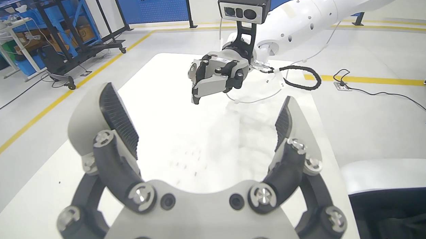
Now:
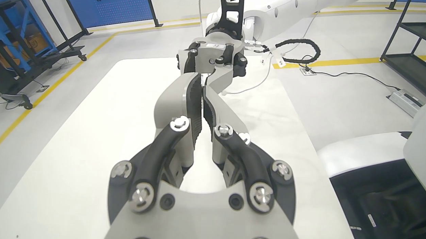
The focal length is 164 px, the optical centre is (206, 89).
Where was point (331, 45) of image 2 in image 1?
[373, 61]
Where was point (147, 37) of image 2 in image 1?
[182, 37]
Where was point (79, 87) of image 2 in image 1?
[117, 76]
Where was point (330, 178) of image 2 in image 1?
[350, 195]
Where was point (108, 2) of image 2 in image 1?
[150, 2]
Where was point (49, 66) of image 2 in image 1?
[94, 54]
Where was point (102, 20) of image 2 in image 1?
[143, 18]
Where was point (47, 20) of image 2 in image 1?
[96, 14]
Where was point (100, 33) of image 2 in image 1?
[140, 30]
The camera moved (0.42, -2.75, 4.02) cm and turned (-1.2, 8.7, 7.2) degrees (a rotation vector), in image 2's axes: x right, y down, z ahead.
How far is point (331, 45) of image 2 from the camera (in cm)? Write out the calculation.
In image 1: (373, 61)
Lens distortion: too large to triangulate
Estimated depth ≈ 194.0 cm
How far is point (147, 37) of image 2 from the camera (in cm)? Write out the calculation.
In image 1: (182, 37)
Lens distortion: small
Without the rotation = (182, 37) rotated by (1.2, -8.7, -7.2) degrees = (149, 36)
Shift in x = 149 - 147 = 2 px, too small to triangulate
Estimated depth ≈ 277.5 cm
